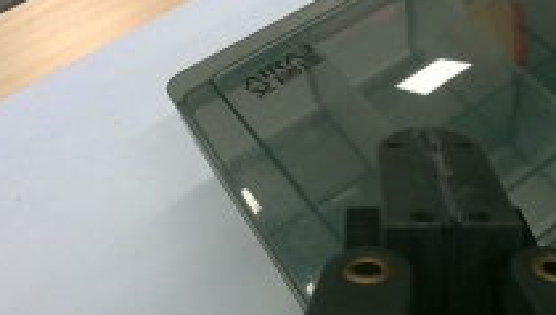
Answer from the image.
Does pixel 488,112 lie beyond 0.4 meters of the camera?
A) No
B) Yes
A
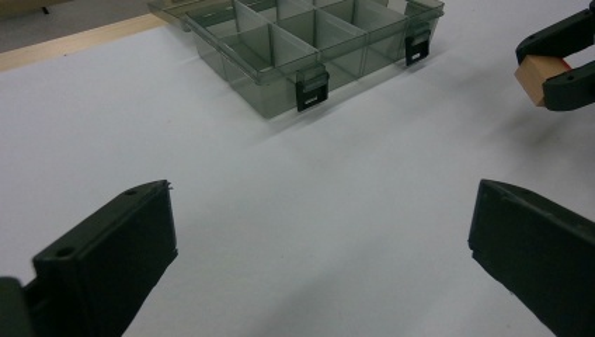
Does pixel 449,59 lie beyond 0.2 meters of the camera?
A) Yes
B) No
A
